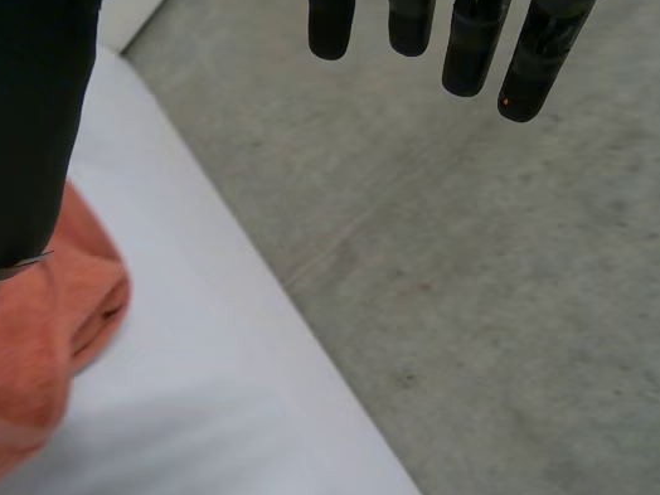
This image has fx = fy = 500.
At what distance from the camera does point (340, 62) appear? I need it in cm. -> About 73.6 cm.
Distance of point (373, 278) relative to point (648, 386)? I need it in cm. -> About 33.3 cm.
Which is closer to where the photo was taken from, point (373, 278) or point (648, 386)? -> Point (648, 386).
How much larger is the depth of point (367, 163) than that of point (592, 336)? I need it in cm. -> About 13.1 cm.
